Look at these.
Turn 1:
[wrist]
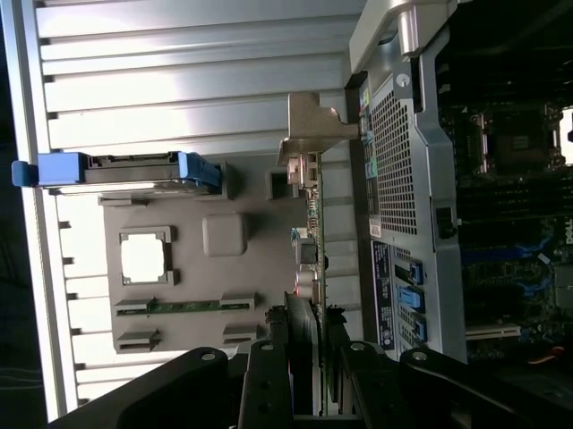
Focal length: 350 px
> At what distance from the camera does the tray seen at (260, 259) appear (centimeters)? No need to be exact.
39 centimetres
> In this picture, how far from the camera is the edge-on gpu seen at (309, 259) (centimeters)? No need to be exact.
15 centimetres
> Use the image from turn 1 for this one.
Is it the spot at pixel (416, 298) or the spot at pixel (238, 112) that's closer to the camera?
the spot at pixel (416, 298)
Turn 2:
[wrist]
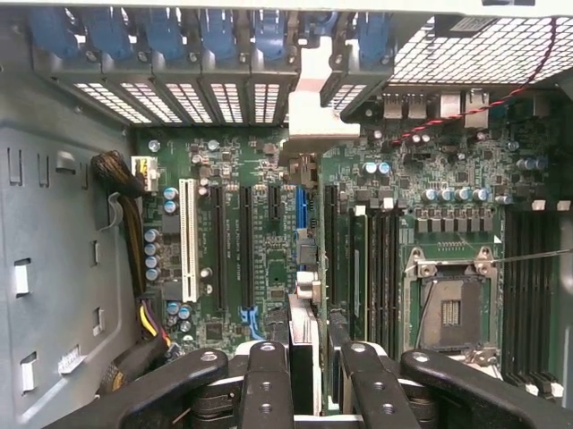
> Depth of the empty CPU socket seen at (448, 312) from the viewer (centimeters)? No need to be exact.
27 centimetres
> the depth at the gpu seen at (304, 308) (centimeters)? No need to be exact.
15 centimetres
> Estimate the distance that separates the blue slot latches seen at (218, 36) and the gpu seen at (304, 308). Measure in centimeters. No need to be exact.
11 centimetres
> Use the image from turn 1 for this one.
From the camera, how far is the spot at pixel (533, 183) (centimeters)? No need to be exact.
37 centimetres
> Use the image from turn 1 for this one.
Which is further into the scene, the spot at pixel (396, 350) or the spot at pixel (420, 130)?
the spot at pixel (396, 350)
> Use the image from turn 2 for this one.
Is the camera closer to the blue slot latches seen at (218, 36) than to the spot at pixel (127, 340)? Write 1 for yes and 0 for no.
1
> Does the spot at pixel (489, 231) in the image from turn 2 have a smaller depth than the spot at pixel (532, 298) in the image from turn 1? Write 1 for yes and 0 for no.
1
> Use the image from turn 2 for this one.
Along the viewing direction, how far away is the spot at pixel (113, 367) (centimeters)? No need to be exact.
19 centimetres
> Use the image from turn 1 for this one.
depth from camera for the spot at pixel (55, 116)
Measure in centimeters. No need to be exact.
39 centimetres
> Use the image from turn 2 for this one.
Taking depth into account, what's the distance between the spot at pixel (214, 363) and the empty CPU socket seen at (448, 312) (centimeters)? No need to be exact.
23 centimetres
